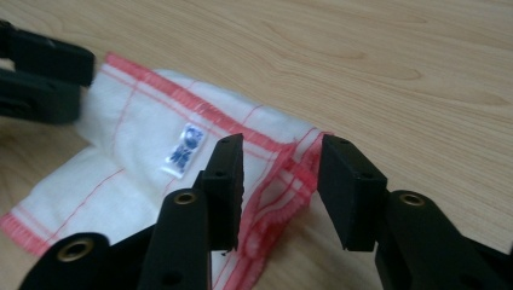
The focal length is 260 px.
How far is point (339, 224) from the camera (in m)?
0.083
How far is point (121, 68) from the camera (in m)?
0.152
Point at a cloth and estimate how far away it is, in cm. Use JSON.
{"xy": [101, 196], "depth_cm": 14.3}
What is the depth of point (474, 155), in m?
0.147
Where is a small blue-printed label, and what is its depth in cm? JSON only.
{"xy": [178, 160], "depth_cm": 14.0}
